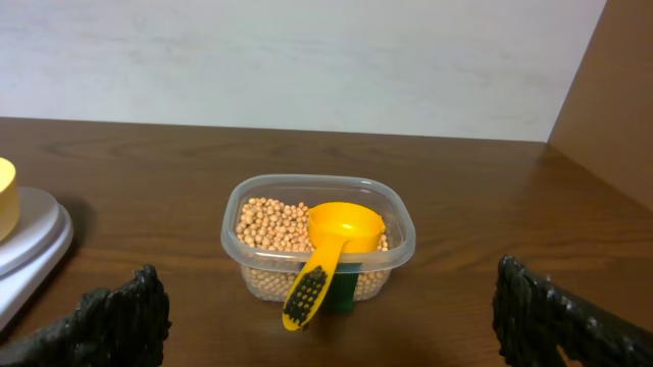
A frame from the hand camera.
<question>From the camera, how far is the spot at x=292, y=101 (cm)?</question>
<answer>~59.2 centimetres.</answer>
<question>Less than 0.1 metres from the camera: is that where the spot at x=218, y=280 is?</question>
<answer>No.</answer>
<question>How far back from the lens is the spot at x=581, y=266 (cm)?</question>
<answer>~37.0 centimetres.</answer>
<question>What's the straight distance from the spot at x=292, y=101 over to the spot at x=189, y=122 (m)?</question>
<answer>~0.188 metres.</answer>
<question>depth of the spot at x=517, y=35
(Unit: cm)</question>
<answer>~58.2 centimetres.</answer>
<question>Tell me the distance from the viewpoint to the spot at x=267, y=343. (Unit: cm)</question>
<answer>~25.7 centimetres.</answer>
